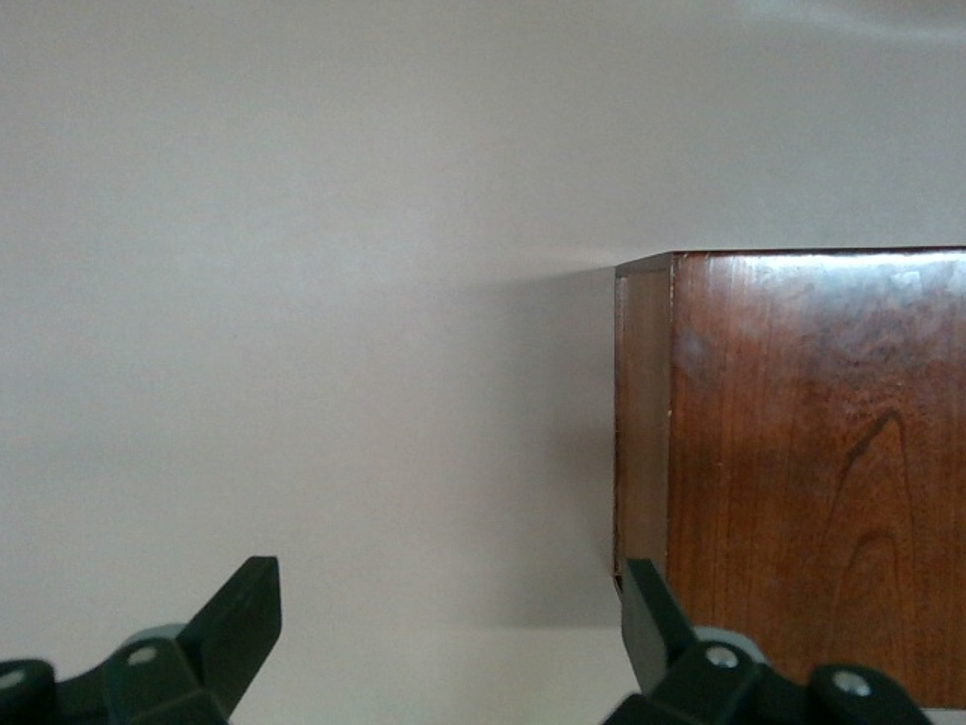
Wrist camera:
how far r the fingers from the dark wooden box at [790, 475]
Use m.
That's about 0.342m.
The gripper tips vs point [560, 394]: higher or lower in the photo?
The gripper tips are lower in the photo.
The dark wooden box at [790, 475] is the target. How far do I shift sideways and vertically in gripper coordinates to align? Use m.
Go 0.228m to the right and 0.036m down.
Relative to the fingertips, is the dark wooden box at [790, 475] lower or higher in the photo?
In the photo, the dark wooden box at [790, 475] appears higher than the fingertips.
